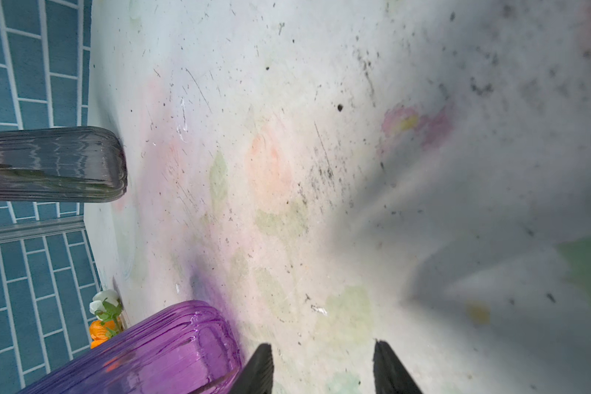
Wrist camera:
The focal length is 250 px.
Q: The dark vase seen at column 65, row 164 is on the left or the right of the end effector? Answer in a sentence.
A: I'd say left.
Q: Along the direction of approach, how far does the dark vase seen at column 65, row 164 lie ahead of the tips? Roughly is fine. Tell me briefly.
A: 10 inches more.
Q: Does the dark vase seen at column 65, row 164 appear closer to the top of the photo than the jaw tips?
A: Yes.
